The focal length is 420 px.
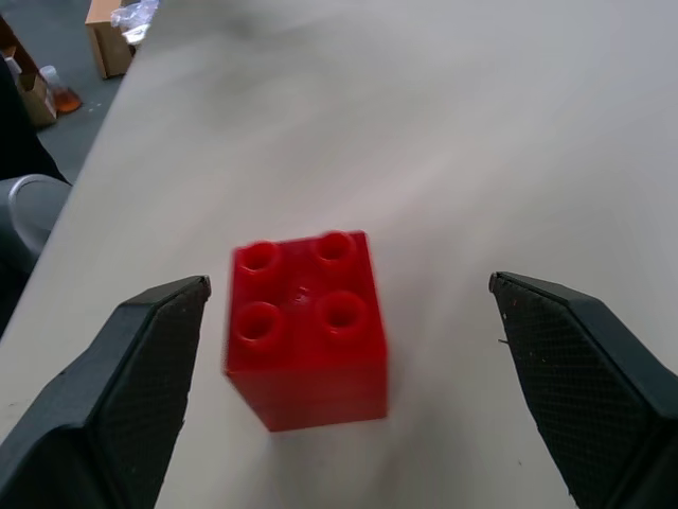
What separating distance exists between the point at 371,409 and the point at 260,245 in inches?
2.05

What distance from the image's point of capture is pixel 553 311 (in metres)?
0.08

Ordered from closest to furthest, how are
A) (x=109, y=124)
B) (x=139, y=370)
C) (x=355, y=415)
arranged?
(x=139, y=370)
(x=355, y=415)
(x=109, y=124)

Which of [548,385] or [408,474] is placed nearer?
[548,385]

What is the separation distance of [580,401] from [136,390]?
0.236ft

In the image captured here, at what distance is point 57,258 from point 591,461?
0.621 ft

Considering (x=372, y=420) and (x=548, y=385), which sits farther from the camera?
(x=372, y=420)

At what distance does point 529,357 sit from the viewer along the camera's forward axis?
0.09 metres

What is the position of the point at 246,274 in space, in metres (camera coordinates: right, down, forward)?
(-0.021, 0.005, 0.101)

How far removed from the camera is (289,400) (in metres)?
0.10

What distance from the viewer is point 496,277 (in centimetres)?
10.1

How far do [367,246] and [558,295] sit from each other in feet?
0.14

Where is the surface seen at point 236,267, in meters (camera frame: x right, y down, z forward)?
(-0.024, 0.004, 0.103)

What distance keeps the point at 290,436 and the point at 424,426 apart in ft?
0.12

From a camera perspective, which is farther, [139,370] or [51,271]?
[51,271]

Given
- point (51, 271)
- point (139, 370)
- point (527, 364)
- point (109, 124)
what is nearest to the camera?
point (139, 370)

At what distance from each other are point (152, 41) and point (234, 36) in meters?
0.06

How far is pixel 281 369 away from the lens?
88 millimetres

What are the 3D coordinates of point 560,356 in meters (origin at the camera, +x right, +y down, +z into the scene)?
(0.041, 0.019, 0.074)

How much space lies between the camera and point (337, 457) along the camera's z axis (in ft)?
0.36

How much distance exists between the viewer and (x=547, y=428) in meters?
0.08

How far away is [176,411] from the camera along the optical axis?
77mm

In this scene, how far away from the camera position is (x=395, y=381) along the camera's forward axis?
121 mm
